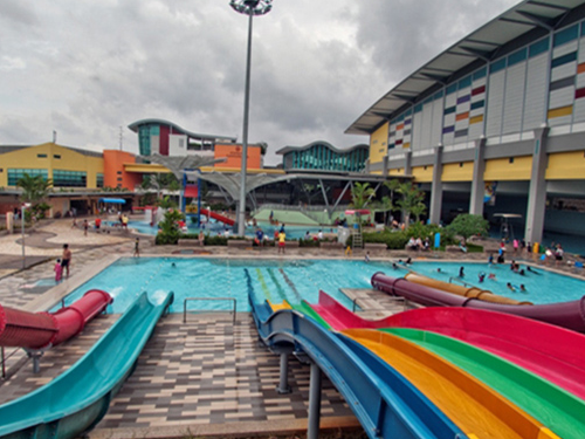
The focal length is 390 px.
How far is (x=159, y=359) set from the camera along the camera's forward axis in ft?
26.2

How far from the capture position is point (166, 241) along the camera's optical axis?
2270cm

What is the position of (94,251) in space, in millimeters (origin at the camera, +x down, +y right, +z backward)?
(1754, -10789, -20586)

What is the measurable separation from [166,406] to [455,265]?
1910 cm

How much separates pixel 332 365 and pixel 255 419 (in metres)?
2.01

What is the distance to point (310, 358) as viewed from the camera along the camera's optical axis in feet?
18.6

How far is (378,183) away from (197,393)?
38815 mm

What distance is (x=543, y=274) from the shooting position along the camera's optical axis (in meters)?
19.9

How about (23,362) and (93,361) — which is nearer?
(93,361)

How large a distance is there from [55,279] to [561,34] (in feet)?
104

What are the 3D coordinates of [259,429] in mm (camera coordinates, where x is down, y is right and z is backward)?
(3063, -491, -5488)

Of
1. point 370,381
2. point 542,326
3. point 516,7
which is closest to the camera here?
point 370,381

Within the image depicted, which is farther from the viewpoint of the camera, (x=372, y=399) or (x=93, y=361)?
(x=93, y=361)

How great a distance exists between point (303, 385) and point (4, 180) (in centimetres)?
5039

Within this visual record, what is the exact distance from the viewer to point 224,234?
25.3 m

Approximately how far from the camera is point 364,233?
25.6 m

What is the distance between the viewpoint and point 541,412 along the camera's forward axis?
3.88 meters

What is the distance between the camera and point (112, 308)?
1207 centimetres

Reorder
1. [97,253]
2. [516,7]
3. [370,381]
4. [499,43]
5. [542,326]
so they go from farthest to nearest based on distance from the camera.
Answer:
[499,43], [516,7], [97,253], [542,326], [370,381]

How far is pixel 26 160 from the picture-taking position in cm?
4377

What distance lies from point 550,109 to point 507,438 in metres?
28.5

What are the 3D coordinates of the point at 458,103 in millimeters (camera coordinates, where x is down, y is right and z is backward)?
(-10392, 14930, -35663)

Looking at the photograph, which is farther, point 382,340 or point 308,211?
point 308,211
